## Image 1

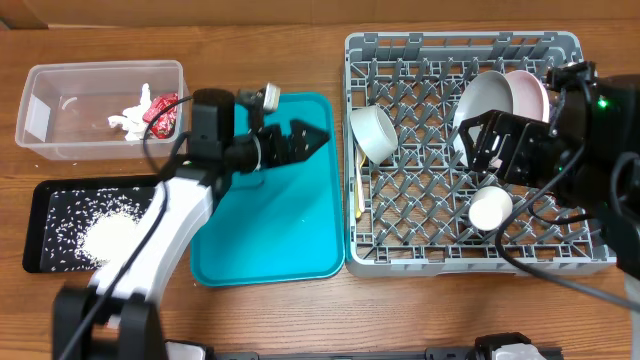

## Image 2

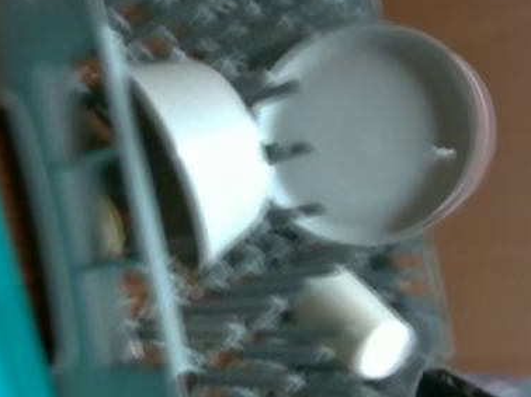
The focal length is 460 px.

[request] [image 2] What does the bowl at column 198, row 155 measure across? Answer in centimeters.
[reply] 5.6 cm
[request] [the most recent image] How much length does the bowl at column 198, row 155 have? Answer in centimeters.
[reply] 9.7 cm
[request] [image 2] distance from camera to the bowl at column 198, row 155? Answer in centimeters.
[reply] 20.1 cm
